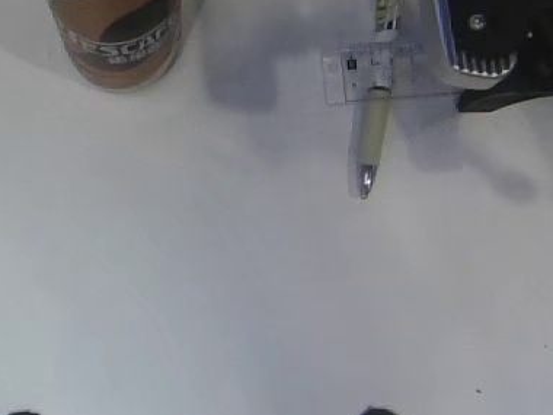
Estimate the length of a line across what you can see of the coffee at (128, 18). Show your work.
Actual span ≈ 5.6 cm
Endpoints: (54, 18), (182, 18)
Apparent span = 182 - 54 = 128 px
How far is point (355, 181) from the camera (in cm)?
36.2
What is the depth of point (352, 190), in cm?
36.2
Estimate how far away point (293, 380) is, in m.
0.353
